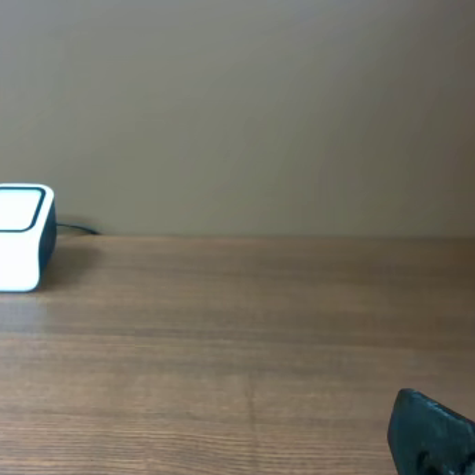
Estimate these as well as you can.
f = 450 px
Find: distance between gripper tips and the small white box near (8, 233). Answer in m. Around 0.435 m to the small white box near (8, 233).
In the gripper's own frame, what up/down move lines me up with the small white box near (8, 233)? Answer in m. The up/down move of the end effector in its own frame that lines it up with the small white box near (8, 233) is 0.118 m down.
